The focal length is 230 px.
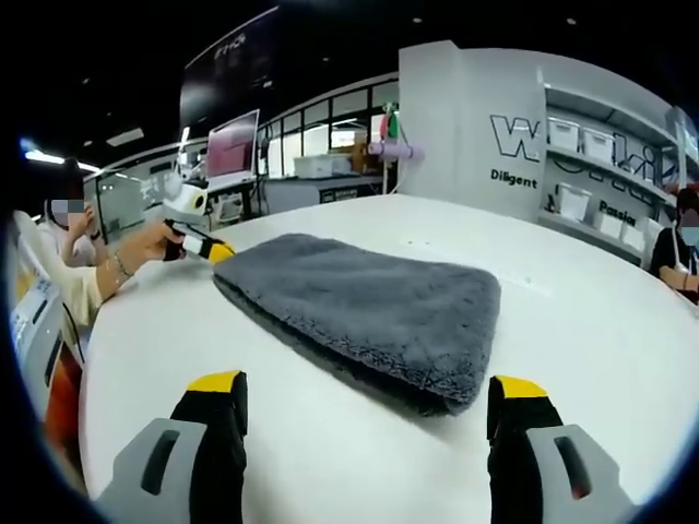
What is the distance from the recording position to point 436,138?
223.5 centimetres

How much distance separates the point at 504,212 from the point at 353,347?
8.516ft

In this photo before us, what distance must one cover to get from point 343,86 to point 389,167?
108.06 inches

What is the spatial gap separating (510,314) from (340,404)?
21.2cm

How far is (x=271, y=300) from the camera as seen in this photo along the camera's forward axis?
0.718ft

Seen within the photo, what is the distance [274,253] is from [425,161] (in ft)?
8.58

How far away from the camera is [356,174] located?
8.508 feet

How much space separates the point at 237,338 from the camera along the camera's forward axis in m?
0.20

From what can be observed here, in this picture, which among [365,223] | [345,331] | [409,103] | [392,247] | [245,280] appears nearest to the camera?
[345,331]

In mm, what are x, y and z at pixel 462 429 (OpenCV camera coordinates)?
(67, 106, 119)

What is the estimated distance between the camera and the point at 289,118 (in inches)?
184.93

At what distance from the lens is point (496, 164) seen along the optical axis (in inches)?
78.35

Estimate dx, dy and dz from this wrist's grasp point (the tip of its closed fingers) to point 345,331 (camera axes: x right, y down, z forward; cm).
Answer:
(-2.5, -1.0, 4.9)

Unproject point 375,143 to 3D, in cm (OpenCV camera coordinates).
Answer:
(11.6, -126.9, 201.3)

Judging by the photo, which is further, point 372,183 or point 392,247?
point 372,183

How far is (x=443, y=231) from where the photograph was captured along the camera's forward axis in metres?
0.51

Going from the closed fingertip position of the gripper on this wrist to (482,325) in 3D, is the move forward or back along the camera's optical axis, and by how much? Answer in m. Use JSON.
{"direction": "forward", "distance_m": 0.043}

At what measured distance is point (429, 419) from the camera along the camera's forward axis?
129 mm

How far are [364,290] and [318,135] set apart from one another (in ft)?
16.93

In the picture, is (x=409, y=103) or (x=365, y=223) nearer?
(x=365, y=223)

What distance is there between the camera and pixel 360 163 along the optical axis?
8.687 feet

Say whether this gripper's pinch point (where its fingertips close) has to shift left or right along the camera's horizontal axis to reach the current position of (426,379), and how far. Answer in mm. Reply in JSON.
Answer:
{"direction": "right", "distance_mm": 29}

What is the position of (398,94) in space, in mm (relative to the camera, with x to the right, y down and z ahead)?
(559, -2877, 2875)

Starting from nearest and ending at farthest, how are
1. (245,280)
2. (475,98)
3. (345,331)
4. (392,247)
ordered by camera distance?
(345,331) → (245,280) → (392,247) → (475,98)

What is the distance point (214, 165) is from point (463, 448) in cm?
107.2

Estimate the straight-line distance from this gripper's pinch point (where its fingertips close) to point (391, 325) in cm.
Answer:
5.4
